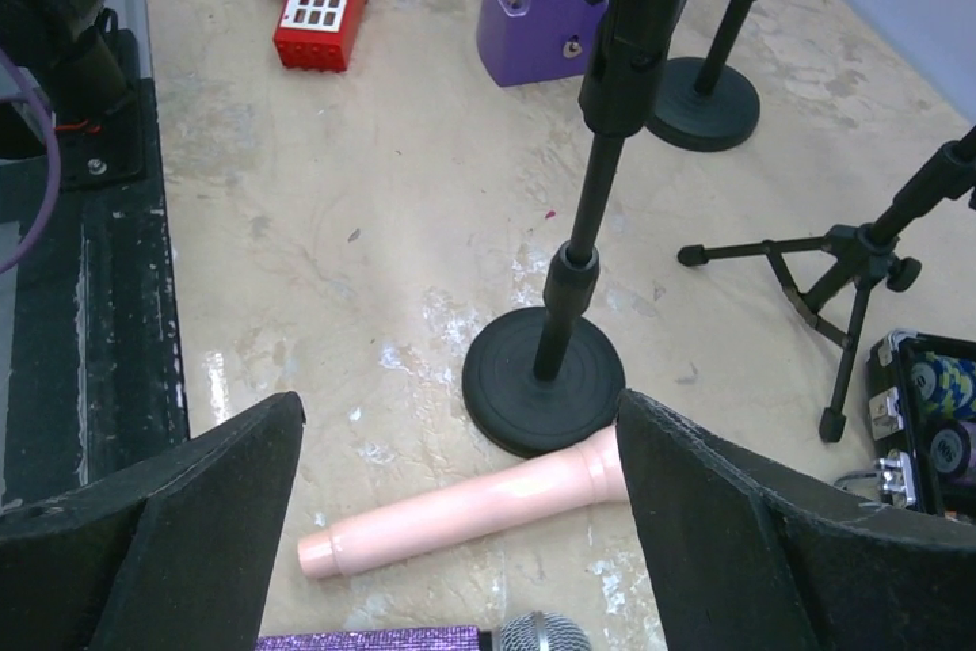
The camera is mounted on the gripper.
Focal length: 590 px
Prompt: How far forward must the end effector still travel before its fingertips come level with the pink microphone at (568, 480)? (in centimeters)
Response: The pink microphone at (568, 480): 8.8 cm.

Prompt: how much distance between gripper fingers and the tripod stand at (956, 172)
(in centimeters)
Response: The fingertips are 30.0 cm from the tripod stand at (956, 172).

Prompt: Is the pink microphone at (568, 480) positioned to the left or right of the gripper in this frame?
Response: It's right for the pink microphone at (568, 480).

